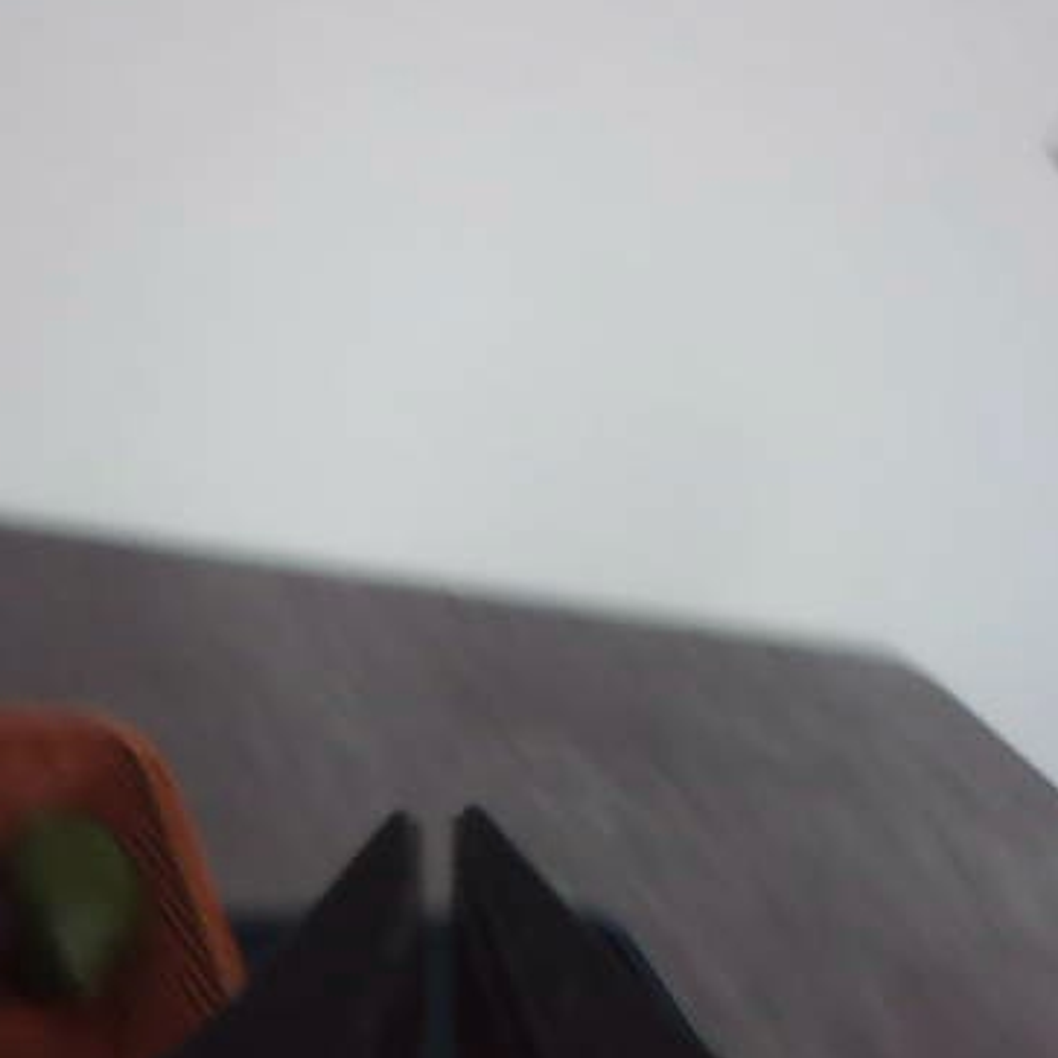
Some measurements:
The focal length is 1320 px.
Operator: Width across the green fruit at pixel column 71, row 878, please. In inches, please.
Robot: 1.7 inches
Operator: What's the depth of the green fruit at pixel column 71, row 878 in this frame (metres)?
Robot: 0.502 metres
